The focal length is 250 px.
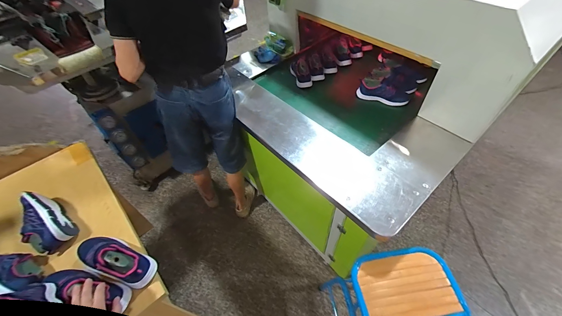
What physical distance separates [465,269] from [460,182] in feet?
1.767

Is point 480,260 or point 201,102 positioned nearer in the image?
point 201,102

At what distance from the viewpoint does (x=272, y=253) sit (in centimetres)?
143.4

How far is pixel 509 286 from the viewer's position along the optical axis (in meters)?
1.260

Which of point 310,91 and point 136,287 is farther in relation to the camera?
point 310,91

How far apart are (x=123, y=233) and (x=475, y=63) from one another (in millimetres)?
1269

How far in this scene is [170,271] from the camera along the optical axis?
4.482 ft

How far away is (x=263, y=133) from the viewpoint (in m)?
1.148

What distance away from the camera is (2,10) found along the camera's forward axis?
2.600ft

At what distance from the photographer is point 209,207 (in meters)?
1.621

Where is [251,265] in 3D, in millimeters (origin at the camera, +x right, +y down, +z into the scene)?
(-165, 611, 1422)

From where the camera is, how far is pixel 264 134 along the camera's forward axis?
113.1cm

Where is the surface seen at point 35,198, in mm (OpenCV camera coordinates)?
(-757, 125, 773)

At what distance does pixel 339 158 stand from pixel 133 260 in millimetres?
758

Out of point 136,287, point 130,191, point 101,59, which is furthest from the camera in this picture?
point 130,191

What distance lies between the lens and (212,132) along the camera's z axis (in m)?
1.141

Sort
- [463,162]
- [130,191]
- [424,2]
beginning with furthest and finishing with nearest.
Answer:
1. [130,191]
2. [463,162]
3. [424,2]

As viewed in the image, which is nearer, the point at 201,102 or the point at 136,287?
the point at 136,287

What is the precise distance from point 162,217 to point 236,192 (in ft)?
1.764

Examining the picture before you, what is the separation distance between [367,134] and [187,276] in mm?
1207

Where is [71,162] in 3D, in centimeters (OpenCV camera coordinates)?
(-83.4, 1.7, 99.7)

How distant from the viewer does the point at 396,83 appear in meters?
1.273

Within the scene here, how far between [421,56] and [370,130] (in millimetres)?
359
